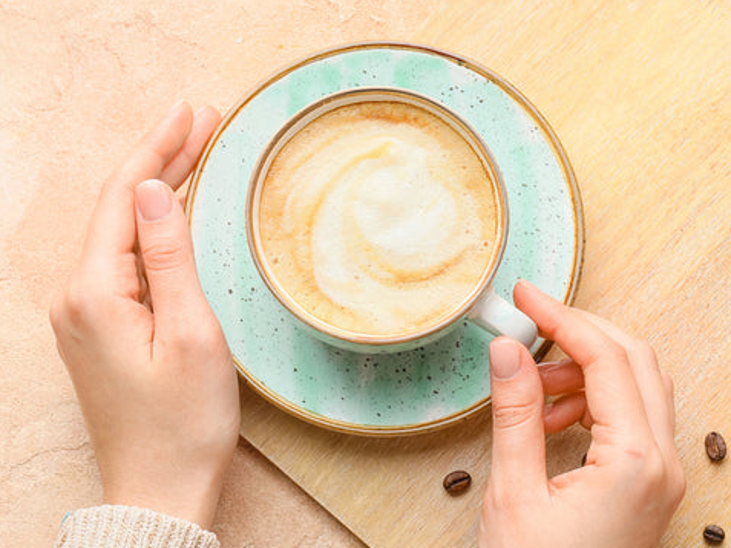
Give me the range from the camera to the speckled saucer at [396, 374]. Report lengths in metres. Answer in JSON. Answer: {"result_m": 0.624}
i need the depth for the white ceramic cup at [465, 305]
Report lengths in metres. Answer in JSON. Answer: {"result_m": 0.576}
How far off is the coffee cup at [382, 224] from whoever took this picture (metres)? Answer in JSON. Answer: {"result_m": 0.592}
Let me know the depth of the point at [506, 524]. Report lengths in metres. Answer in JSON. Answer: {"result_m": 0.599}
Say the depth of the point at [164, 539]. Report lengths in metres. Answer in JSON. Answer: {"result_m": 0.625}
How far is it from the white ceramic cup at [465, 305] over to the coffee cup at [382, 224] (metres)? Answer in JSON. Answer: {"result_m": 0.046}
